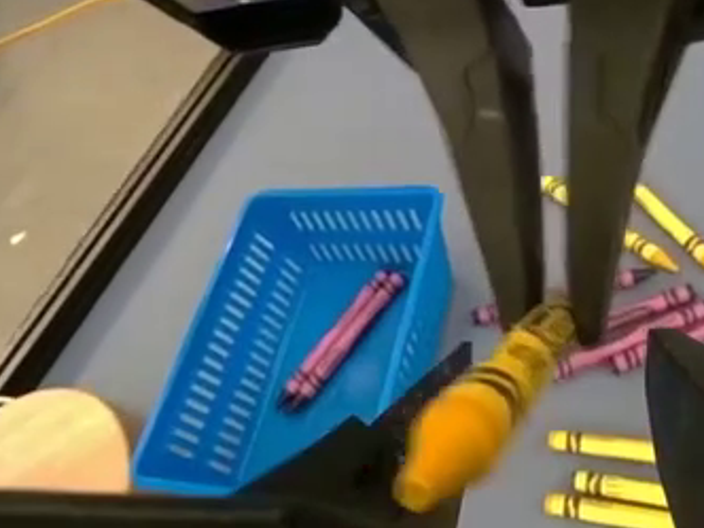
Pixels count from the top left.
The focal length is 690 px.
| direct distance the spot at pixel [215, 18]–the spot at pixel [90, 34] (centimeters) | 261 |
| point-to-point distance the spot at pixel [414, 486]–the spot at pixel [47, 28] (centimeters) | 296 |
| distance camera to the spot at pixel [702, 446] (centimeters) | 8 |
